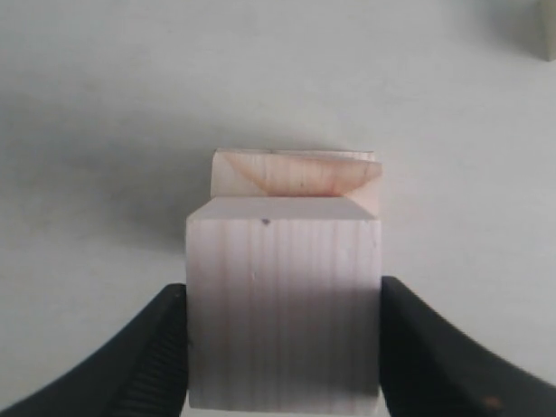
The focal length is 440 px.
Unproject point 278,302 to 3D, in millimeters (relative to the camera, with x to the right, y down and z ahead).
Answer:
(0, 24, 115)

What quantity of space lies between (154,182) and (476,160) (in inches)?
8.43

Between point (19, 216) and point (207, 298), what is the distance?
0.26 m

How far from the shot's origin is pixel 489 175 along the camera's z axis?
28.9 cm

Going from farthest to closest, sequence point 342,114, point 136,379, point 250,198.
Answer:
point 342,114 > point 250,198 > point 136,379

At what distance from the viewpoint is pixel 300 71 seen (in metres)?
0.29

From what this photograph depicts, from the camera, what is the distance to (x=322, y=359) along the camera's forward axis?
0.12 metres

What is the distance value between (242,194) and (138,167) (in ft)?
0.55

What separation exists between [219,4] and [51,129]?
14.3 cm

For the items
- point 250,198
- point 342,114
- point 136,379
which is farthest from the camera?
point 342,114

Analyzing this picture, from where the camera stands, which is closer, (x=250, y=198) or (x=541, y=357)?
(x=250, y=198)

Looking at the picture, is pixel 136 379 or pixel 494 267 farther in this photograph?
pixel 494 267

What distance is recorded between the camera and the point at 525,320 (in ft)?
0.98

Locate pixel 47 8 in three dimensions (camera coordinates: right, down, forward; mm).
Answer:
(-155, -134, 295)

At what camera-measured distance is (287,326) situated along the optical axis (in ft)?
0.38

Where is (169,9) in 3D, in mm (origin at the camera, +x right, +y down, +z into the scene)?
(-71, -131, 290)

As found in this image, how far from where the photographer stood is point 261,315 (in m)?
0.12

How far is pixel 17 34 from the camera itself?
29.9 cm

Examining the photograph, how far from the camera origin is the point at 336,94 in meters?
0.29

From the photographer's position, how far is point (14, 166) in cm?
31.2

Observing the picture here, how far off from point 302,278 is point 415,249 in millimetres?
203

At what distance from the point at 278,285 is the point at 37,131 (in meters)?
0.27

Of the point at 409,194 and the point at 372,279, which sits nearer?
the point at 372,279
